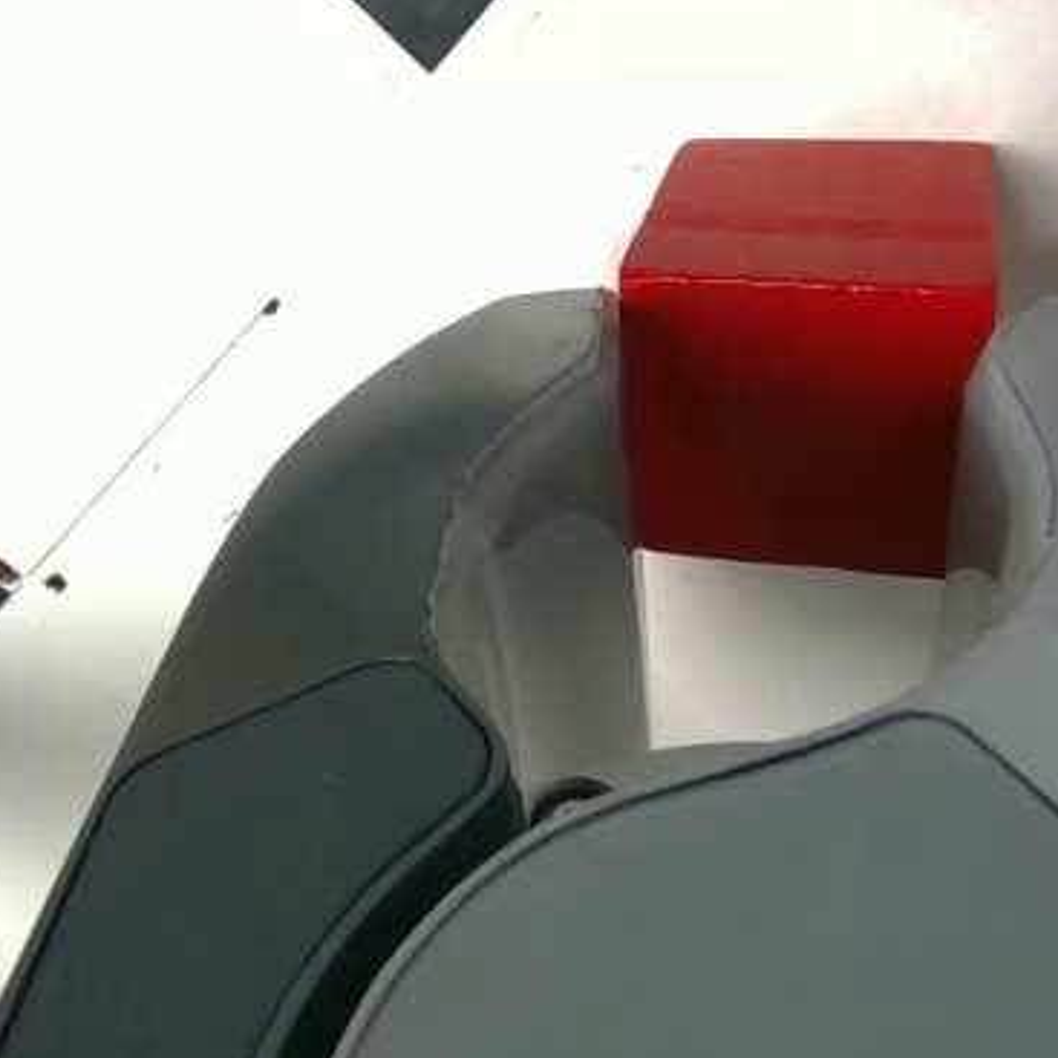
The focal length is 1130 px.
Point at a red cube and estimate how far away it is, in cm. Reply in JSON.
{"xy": [805, 275], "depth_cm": 11.3}
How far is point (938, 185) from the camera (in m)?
0.131
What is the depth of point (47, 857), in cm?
31.8
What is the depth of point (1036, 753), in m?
0.060
